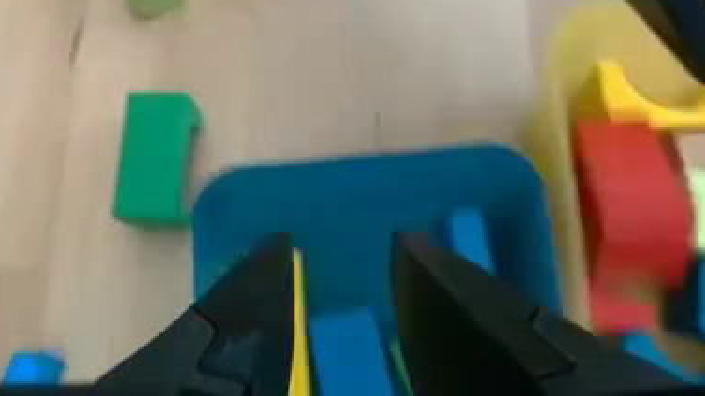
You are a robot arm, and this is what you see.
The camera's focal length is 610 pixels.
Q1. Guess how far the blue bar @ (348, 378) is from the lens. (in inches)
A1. 10.1 inches

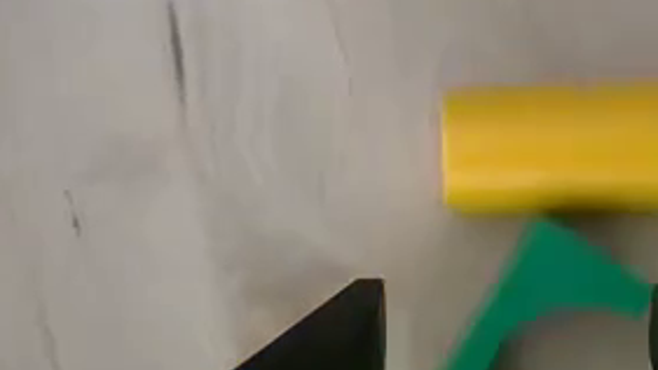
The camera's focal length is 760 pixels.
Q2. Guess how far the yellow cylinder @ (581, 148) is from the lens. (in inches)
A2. 6.2 inches

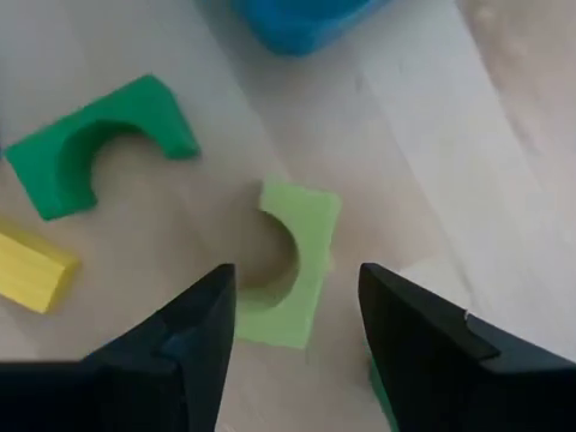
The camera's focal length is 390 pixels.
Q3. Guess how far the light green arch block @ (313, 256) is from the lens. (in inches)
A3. 5.7 inches

